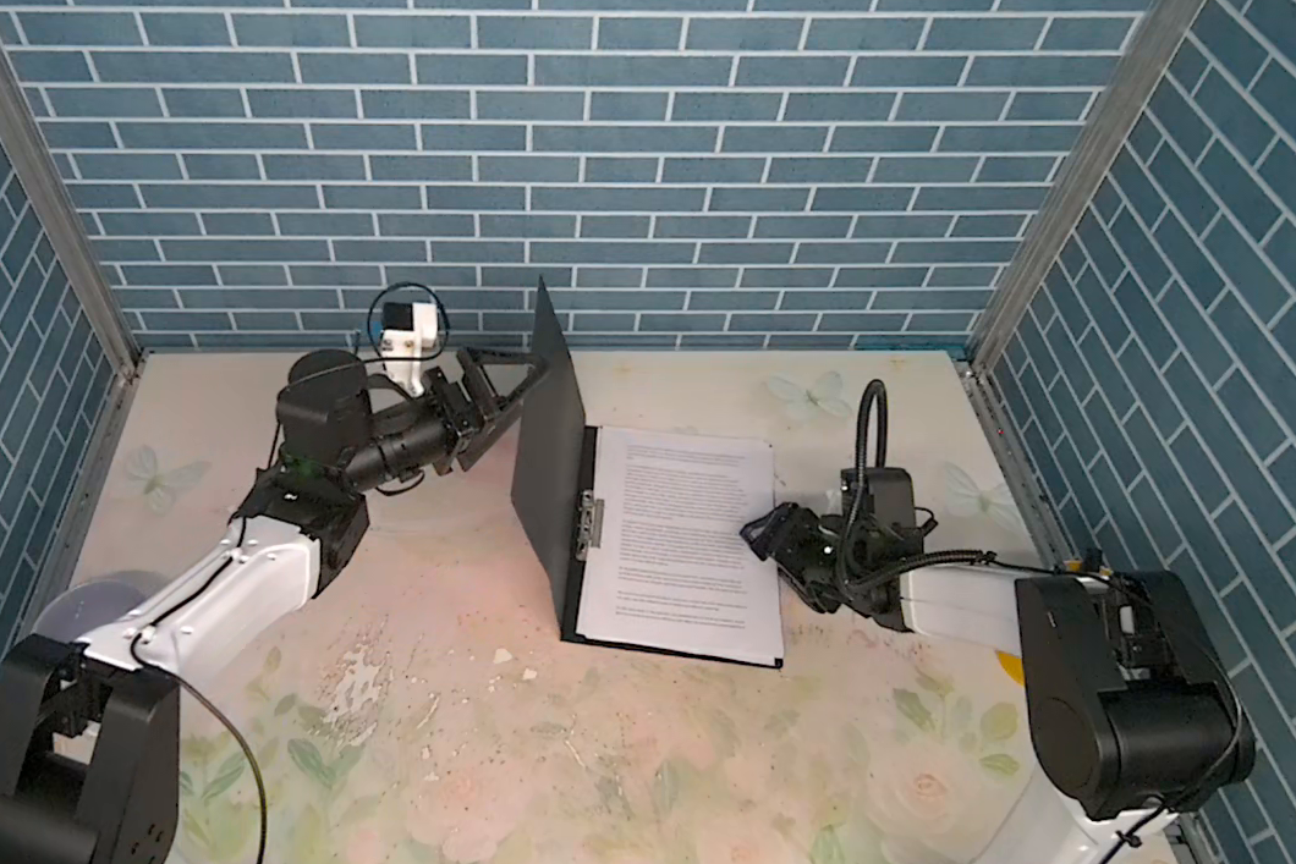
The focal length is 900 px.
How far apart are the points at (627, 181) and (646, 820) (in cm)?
69.8
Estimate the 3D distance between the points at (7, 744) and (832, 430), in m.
0.993
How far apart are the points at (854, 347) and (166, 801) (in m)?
1.096
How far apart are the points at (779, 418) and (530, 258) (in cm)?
38.9
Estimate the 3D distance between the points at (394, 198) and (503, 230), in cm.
13.9
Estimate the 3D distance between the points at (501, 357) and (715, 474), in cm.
47.2
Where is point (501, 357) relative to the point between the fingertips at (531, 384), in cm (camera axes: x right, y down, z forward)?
-2.5, -1.8, -6.4
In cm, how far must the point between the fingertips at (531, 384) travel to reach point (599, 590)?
30.5
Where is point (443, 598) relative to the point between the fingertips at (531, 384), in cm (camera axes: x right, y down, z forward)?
-9.6, 22.8, 21.0
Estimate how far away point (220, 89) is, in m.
0.983
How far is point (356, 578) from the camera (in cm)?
68.5
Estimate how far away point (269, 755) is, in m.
0.887
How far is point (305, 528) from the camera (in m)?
0.635
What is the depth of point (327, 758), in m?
0.884
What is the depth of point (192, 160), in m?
1.054
